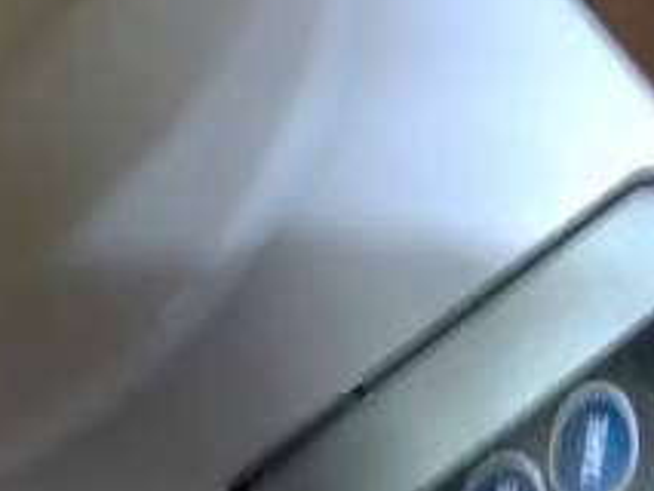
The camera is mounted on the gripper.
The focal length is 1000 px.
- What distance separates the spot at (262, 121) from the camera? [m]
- Around 0.120 metres
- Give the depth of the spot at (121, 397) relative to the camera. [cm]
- Around 12.1 centimetres
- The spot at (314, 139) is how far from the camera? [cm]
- Around 12.6 centimetres
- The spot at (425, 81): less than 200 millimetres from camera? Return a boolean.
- True
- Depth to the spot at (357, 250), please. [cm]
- Around 12.4 centimetres
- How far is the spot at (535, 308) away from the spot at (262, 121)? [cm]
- Around 4.0 centimetres
